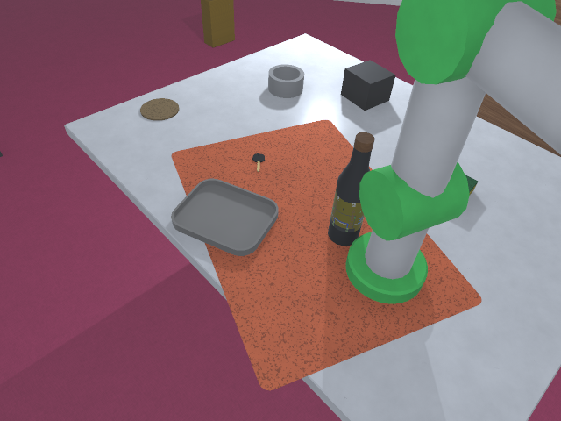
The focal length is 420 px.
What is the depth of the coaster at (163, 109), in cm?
106.1
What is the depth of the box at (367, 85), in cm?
117.8
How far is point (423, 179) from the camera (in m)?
0.559
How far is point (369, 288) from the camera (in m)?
0.709
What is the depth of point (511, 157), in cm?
102.4
